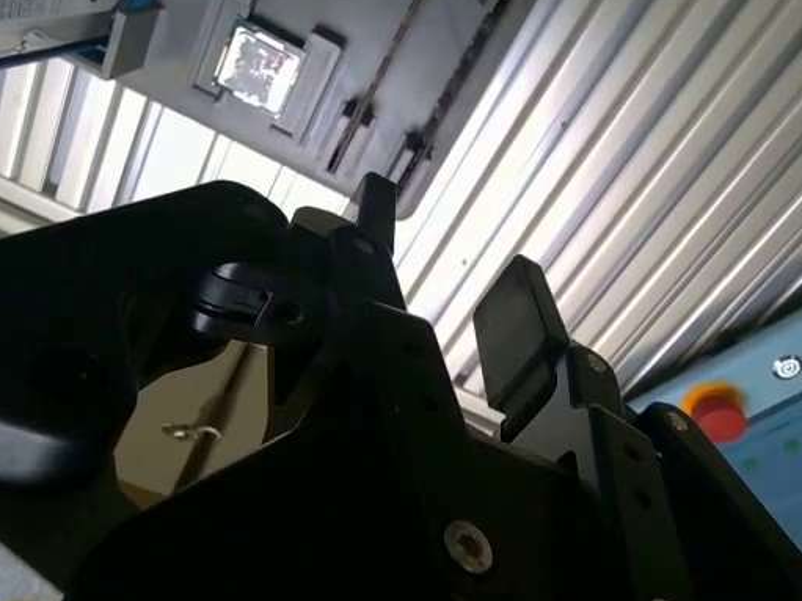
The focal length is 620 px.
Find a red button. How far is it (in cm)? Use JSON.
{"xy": [719, 416], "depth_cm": 36.3}
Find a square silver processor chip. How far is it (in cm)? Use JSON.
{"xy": [259, 69], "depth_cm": 30.6}
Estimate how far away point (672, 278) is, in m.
0.375
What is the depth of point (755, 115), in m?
0.329
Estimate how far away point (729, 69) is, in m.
0.318
